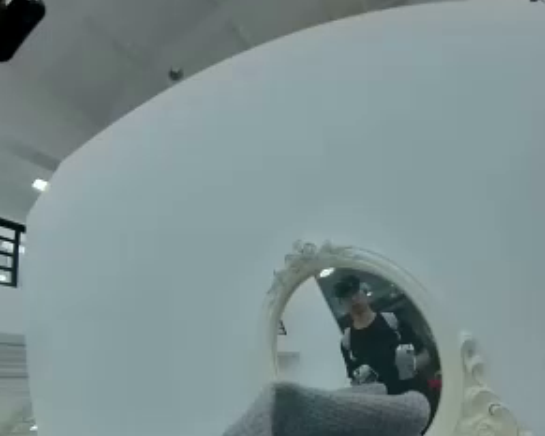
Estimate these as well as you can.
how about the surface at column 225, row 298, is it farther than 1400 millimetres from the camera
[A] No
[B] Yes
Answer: [A]
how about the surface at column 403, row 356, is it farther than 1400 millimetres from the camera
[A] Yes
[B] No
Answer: [B]
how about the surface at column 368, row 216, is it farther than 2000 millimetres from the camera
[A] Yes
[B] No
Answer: [B]
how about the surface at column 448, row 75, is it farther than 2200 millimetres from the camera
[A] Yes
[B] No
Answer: [B]
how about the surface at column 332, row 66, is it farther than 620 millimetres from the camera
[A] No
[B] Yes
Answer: [B]
